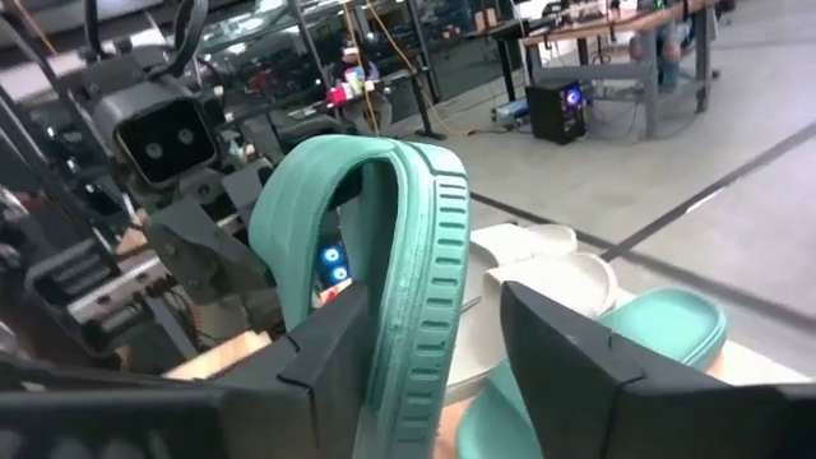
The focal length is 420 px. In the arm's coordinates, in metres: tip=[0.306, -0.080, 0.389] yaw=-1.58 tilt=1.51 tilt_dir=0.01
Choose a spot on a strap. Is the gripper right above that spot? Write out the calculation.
Strap: at (406, 221)
Spot straight below the gripper: (446, 295)
Error right in the image ≈ -0.004 m
Error up in the image ≈ 0.005 m
Image right, in the arm's axes = (cos(yaw), sin(yaw)) = (cos(-1.58), sin(-1.58)) = (-0.009, -1.000)
Image up, in the arm's axes = (-sin(yaw), cos(yaw)) = (1.000, -0.009)
Move = error right * image right + error up * image up = -0.004 * (-0.009, -1.000) + 0.005 * (1.000, -0.009) = (0.005, 0.004) m
New position = tip + move = (0.306, -0.080) + (0.005, 0.004) = (0.311, -0.076) m
Length of the move = sqrt(0.005^2 + 0.004^2) = 0.006 m
Lined up (within 0.02 m)? 0.006 < 0.02, so yes
